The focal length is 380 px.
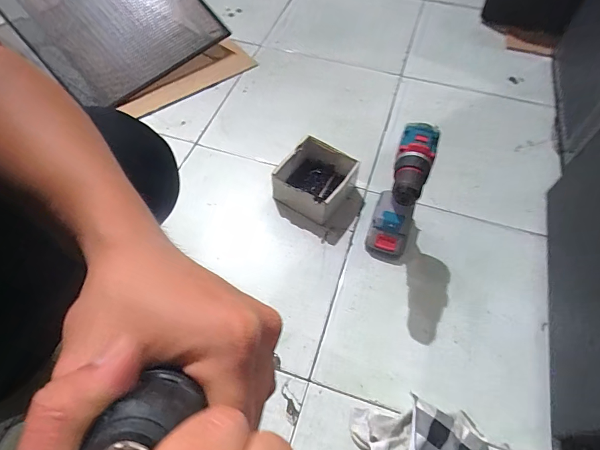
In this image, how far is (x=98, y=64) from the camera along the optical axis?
954 mm

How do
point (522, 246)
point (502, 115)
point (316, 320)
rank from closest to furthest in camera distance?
1. point (316, 320)
2. point (522, 246)
3. point (502, 115)

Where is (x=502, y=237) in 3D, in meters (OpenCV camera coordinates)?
(0.399, 0.024, 0.753)

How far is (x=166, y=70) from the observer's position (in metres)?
0.998

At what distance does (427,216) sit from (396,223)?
117 mm

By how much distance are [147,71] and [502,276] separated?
3.049 ft

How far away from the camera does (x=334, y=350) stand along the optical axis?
2.068 ft

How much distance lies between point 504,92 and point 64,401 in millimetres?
1077

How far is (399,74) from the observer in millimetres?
1012

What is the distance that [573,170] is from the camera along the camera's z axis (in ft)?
2.497

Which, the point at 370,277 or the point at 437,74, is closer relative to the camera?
the point at 370,277

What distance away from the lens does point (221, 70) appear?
100.9 cm

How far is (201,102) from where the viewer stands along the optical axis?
0.959m

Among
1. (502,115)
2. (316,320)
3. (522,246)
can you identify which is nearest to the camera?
(316,320)

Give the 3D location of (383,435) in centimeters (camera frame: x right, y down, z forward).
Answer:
(11.4, 28.8, 52.4)

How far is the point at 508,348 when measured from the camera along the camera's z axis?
0.625 meters

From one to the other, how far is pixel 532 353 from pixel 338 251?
35.9cm

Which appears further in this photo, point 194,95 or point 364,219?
point 194,95

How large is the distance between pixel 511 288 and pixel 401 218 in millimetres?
236

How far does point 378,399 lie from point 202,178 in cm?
58.8

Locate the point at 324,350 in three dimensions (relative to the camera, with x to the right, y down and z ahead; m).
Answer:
(0.041, 0.207, 0.632)

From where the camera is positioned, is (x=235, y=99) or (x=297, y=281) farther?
(x=235, y=99)

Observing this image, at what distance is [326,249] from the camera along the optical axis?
73.1 cm
